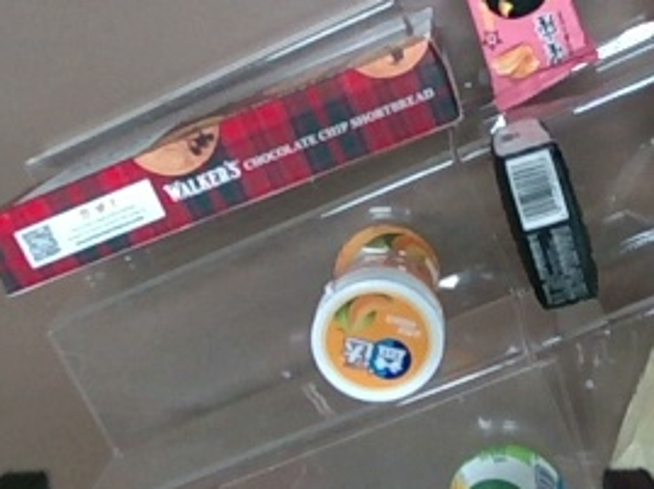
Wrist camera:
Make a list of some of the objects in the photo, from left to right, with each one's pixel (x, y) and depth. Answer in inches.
1. orange labeled bottle: [378, 329], 15.3 in
2. small black box: [538, 198], 15.7 in

